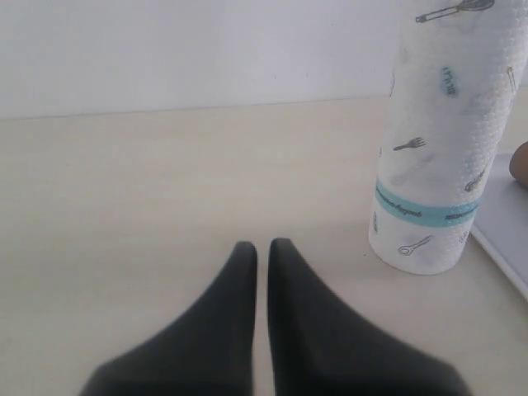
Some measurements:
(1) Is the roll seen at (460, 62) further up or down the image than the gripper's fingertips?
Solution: Up
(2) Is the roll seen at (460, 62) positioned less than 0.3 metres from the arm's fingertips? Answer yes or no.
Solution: Yes
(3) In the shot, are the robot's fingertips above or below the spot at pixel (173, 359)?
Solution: Above
